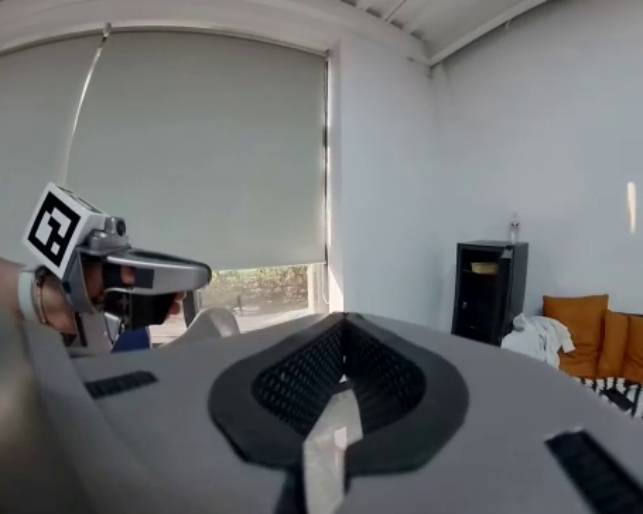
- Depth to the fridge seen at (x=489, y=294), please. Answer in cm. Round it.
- I'd estimate 117 cm.
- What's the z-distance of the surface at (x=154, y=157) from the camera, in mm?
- It's roughly 1032 mm from the lens.
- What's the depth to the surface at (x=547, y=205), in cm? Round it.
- 89 cm.
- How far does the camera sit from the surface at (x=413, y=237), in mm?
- About 1527 mm from the camera.
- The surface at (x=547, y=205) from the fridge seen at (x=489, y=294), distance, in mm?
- The distance is about 706 mm.
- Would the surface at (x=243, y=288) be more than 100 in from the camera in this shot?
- no
